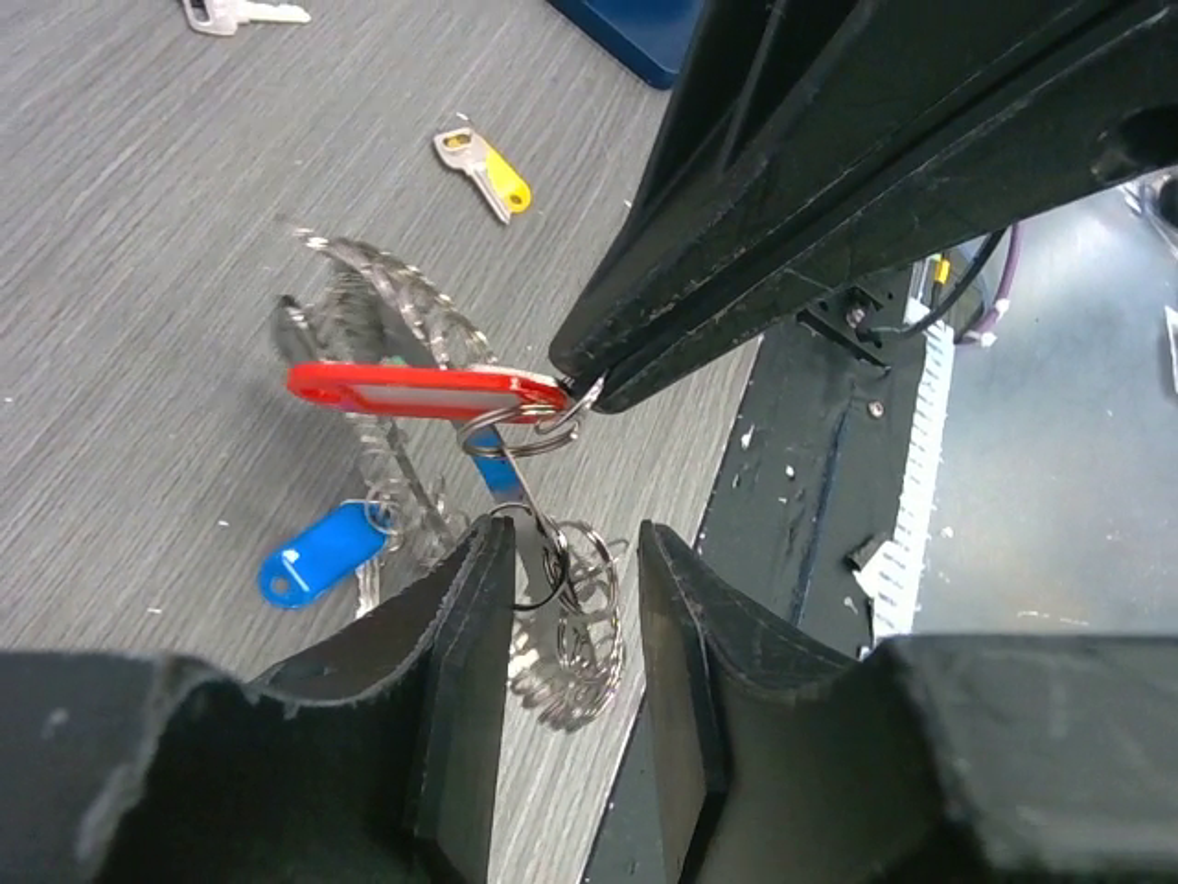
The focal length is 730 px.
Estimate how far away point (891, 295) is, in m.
0.436
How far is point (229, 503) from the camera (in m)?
0.253
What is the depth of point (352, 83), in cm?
33.3
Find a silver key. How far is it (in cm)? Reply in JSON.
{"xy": [464, 151], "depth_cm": 34.2}
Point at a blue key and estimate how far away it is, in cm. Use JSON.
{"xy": [341, 542], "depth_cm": 24.9}
